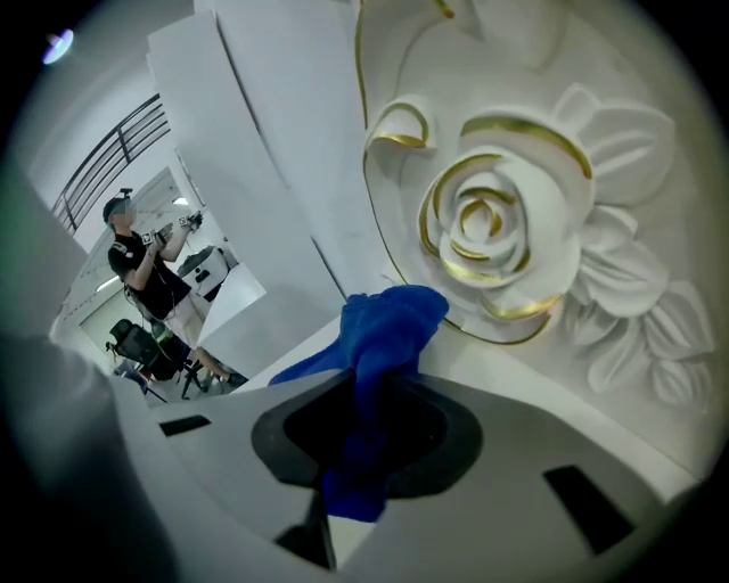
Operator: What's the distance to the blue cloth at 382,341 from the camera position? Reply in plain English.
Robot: The blue cloth at 382,341 is at a depth of 10cm.
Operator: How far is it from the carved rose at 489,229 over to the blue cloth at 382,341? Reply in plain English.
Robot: The blue cloth at 382,341 lies at a distance from the carved rose at 489,229 of about 8cm.
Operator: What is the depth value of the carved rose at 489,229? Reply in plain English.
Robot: The carved rose at 489,229 appears at a camera distance of 5cm.
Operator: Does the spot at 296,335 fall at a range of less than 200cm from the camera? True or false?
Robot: True.
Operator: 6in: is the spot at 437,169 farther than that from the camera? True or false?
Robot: False.
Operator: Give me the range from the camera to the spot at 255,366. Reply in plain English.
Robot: The camera sees the spot at 255,366 at a depth of 66cm.
